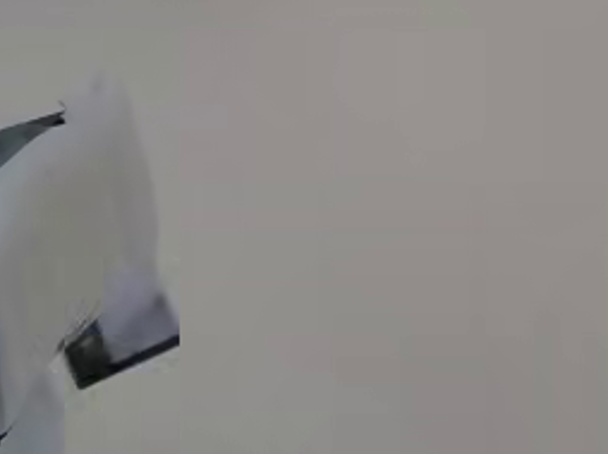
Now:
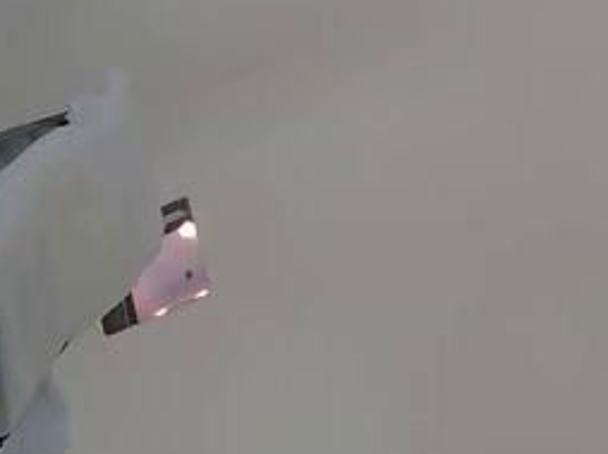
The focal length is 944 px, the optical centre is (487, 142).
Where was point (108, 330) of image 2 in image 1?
[88, 380]
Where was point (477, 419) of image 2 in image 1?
out of view
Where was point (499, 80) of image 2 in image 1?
[485, 89]
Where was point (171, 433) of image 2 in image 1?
out of view
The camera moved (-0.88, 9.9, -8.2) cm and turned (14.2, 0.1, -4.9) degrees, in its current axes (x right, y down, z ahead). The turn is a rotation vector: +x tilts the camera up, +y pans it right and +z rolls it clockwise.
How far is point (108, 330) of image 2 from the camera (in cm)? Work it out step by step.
In image 1: (88, 380)
Lens distortion: small
Corrected for the turn = (88, 380) rotated by (-14.2, -0.1, 4.9) degrees = (16, 611)
Disparity in y = 611 − 330 = 281 px
Pixels from centre = 611 − 142 = 469 px
Depth = (focal length × move down − pixels from centre × move ahead) / disparity = (944 × 9.9 − 469 × (-8.2)) / 281 = (9345.6 − (-3845.8)) / 281 = 13191.4 / 281 = 46.9 cm
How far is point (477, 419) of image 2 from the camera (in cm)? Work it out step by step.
In image 1: out of view, so can't triangulate
Estimated depth ≈ 40.9 cm
